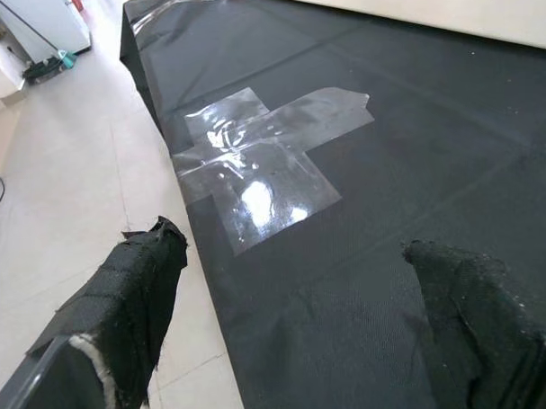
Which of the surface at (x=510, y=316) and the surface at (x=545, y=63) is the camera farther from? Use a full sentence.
Of the pair the surface at (x=510, y=316) and the surface at (x=545, y=63), the one farther out is the surface at (x=545, y=63).
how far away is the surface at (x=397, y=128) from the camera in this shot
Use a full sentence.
The depth at the surface at (x=397, y=128) is 22.2cm.
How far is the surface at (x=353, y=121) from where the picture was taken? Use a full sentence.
In camera coordinates, the surface at (x=353, y=121) has a depth of 23.9cm.
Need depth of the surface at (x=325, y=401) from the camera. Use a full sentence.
The estimated depth of the surface at (x=325, y=401) from the camera is 13.0cm.
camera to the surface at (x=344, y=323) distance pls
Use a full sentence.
The distance from the camera to the surface at (x=344, y=323) comes out to 14.8cm.
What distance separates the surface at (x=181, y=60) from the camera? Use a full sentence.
The camera is separated from the surface at (x=181, y=60) by 40.8cm.
